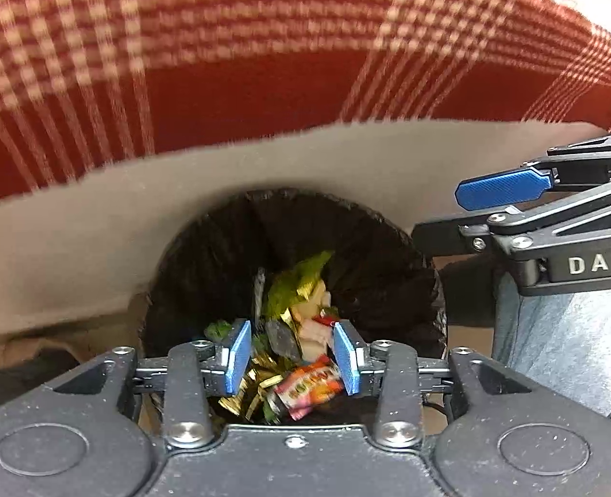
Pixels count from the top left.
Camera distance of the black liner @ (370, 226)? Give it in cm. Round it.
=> about 39cm
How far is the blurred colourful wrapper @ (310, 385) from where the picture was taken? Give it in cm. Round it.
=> about 37cm
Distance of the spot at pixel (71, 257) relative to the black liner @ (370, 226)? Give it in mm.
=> about 364mm
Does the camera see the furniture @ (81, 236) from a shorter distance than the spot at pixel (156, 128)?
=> no
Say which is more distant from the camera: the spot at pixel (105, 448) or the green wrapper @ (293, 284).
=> the green wrapper @ (293, 284)
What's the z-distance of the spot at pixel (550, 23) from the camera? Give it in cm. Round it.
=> about 18cm
